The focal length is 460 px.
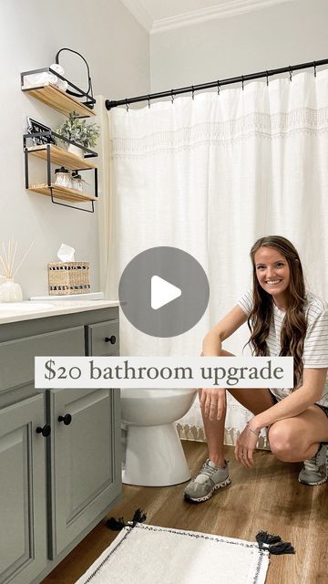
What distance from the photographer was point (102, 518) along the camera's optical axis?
1659 millimetres

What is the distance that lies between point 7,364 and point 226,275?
141 cm

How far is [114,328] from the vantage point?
5.55ft

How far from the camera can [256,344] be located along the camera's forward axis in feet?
6.51

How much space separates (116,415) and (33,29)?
65.5 inches

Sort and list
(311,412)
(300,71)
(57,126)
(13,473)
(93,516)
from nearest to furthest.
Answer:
(13,473), (93,516), (311,412), (57,126), (300,71)

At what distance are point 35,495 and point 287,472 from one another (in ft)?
4.22

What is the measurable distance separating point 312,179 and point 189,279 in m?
0.79

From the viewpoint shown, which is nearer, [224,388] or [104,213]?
[224,388]

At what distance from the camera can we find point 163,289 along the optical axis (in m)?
2.45

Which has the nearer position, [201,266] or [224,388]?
[224,388]

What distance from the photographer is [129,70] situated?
290cm

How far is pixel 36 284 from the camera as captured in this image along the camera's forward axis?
1.99m

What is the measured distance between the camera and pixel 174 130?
2416 mm

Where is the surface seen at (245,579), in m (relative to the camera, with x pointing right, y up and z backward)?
(0.25, -0.87, -1.38)

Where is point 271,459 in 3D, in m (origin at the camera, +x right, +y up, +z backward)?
(0.53, -0.83, -2.25)

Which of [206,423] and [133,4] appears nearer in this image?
[206,423]

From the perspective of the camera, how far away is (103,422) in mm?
1595

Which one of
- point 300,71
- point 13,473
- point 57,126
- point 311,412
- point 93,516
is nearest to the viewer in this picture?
point 13,473

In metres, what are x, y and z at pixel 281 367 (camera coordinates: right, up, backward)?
(0.49, -0.32, -1.92)

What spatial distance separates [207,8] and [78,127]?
154cm

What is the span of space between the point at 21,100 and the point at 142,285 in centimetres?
108

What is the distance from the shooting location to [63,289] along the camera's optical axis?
2.01m
